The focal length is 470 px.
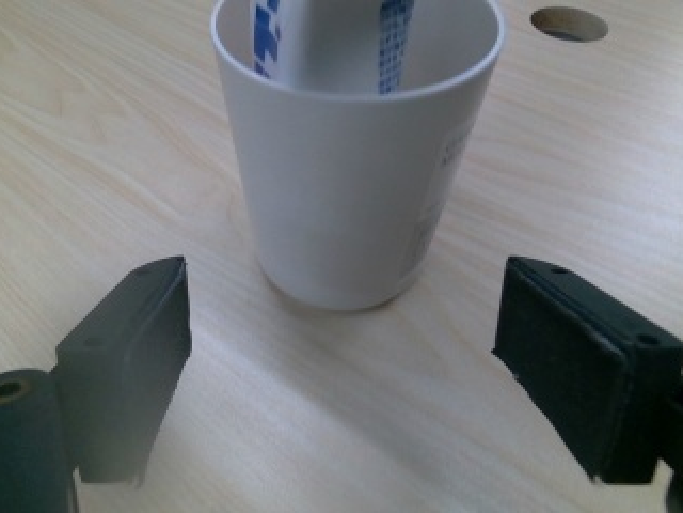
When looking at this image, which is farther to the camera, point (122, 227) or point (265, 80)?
point (122, 227)

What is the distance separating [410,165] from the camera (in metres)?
0.118

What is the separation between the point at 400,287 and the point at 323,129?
86 mm

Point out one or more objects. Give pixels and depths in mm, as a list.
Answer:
- tube (327, 37): 95 mm
- cup (353, 161): 114 mm

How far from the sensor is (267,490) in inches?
5.62

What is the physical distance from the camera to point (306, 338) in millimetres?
174

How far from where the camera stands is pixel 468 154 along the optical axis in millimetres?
241

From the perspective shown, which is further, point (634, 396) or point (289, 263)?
point (289, 263)

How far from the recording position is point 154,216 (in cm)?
20.5

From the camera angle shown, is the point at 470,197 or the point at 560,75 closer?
the point at 470,197

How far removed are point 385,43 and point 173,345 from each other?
3.04 inches

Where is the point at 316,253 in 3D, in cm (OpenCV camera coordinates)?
(-0.8, -0.1, 14.8)

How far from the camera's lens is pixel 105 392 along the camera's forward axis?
0.063m

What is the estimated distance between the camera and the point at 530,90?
0.275 meters

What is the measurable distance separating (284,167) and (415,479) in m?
0.104

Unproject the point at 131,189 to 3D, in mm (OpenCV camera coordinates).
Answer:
(-101, -32, 215)

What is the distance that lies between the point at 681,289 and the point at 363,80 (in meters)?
0.169

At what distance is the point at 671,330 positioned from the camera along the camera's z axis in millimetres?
186
